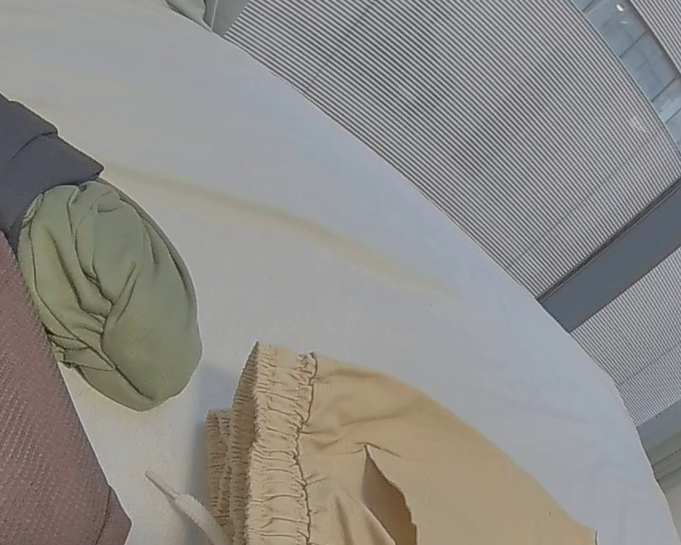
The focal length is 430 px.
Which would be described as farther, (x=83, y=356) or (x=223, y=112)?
(x=223, y=112)

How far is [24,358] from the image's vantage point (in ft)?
0.466

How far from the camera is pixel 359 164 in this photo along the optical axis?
812 mm

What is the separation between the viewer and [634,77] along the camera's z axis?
3.547ft

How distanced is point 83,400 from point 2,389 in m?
0.052

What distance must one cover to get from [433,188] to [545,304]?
0.544 meters

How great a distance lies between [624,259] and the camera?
4.104ft

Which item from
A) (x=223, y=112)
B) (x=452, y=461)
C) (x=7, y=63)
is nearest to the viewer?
(x=452, y=461)

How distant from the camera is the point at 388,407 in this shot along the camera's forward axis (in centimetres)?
24.4

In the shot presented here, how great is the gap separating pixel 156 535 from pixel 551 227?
4.629ft

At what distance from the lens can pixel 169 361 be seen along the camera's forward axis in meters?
0.197

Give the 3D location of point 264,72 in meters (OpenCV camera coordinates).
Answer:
(-0.154, -0.434, 0.900)

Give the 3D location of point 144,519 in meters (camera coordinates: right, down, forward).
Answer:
(-0.086, 0.105, 0.153)

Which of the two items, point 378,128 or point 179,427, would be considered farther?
point 378,128

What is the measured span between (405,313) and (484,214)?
93.9 cm

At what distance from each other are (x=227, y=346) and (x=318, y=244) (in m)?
0.201

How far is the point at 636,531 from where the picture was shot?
1.883 feet

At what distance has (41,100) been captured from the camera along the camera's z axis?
0.997ft

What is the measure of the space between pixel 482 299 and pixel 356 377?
569 millimetres

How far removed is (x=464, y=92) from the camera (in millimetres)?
1137

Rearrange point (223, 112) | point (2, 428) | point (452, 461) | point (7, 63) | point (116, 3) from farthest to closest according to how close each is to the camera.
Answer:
point (116, 3), point (223, 112), point (7, 63), point (452, 461), point (2, 428)

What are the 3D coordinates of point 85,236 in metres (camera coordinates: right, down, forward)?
(-0.122, -0.022, 0.190)

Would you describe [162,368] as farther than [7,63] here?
No
